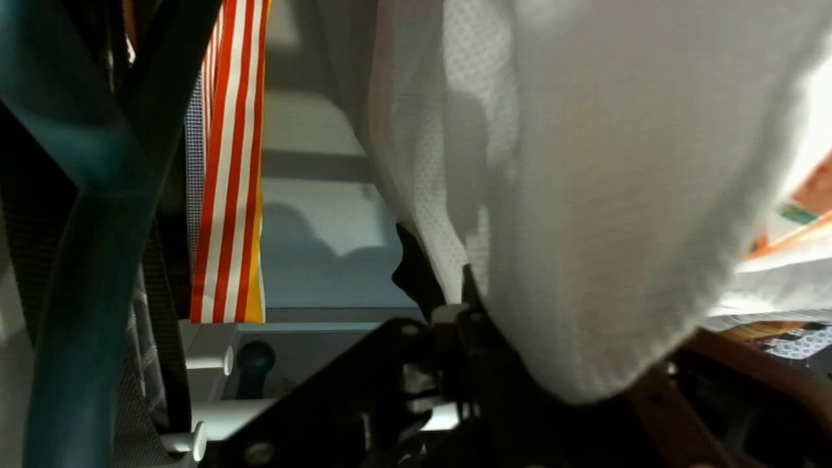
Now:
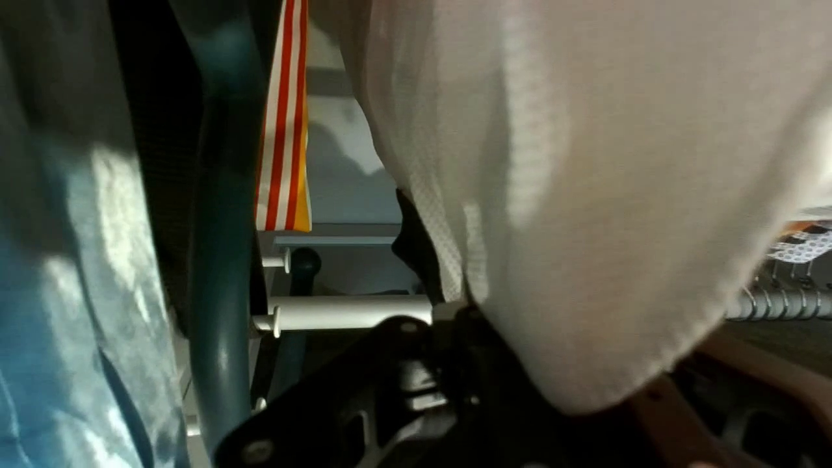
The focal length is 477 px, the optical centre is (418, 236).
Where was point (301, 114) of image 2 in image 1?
[254, 197]
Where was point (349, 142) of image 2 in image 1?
[319, 222]
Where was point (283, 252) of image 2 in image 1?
[224, 350]
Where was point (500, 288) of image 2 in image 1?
on the gripper
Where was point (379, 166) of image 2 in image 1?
[351, 247]
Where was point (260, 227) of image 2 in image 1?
[206, 321]
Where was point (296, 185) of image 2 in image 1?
[247, 273]
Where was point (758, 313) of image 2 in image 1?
hidden
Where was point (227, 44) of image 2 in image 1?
[90, 137]
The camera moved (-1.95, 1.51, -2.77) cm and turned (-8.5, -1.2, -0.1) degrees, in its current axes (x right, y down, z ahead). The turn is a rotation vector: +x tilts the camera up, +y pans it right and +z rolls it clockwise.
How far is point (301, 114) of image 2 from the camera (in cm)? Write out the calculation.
Match in image 1: (254, 197)
Lens distortion: small
Corrected for the turn = (254, 197) rotated by (8.5, 1.2, 0.1) degrees = (262, 125)
Disparity in x = 262 − 301 = -39 px
Pixels from centre = 262 − 418 = -156 px
Depth = (focal length × move right − pixels from centre × move ahead) ÷ disparity = (477 × (-1.95) − (-156) × (-2.77)) ÷ (-39) = (-930.15 − 432.12) ÷ (-39) = -1362.27 ÷ (-39) = 34.9 cm
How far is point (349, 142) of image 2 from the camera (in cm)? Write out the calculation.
Match in image 1: (319, 222)
Lens distortion: small
Corrected for the turn = (319, 222) rotated by (8.5, 1.2, 0.1) degrees = (328, 150)
Disparity in x = 328 − 349 = -21 px
Pixels from centre = 328 − 418 = -90 px
Depth = (focal length × move right − pixels from centre × move ahead) ÷ disparity = (477 × (-1.95) − (-90) × (-2.77)) ÷ (-21) = (-930.15 − 249.3) ÷ (-21) = -1179.45 ÷ (-21) = 56.2 cm
